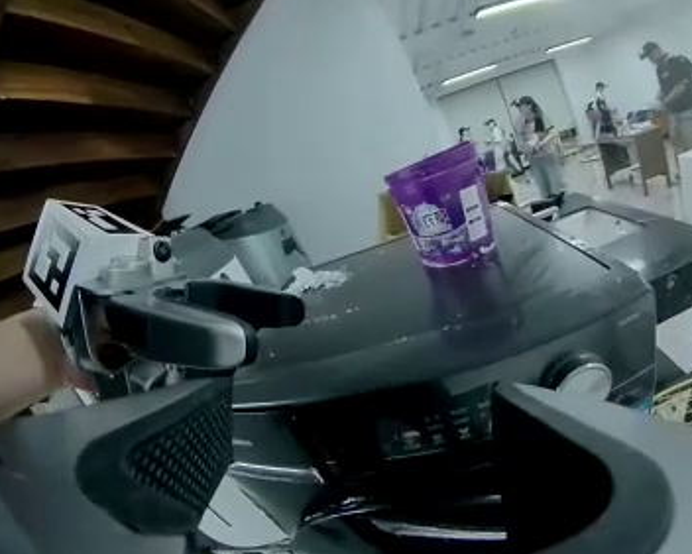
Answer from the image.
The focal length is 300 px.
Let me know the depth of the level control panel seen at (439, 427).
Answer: approximately 26.8 cm
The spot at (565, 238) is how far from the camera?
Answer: approximately 35.3 cm
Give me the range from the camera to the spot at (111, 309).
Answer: approximately 15.8 cm
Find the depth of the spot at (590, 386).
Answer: approximately 21.3 cm
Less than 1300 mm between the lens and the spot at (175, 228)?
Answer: yes
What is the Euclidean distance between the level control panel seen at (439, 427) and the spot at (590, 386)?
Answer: approximately 14.5 cm
